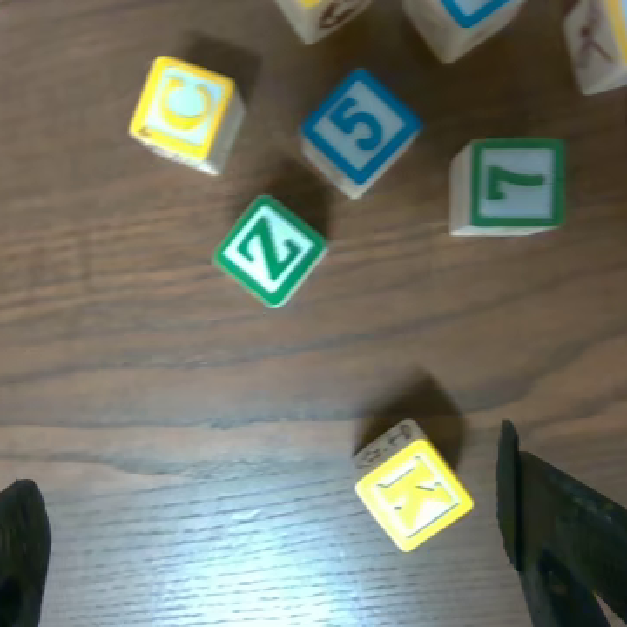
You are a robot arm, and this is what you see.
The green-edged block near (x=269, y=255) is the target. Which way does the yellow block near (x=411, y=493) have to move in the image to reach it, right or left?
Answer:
Left.
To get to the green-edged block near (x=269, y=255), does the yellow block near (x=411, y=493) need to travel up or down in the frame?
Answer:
Up.
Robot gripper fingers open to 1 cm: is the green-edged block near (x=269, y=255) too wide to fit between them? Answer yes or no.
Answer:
Yes.
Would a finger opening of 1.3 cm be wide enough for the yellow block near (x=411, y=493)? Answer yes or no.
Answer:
No.
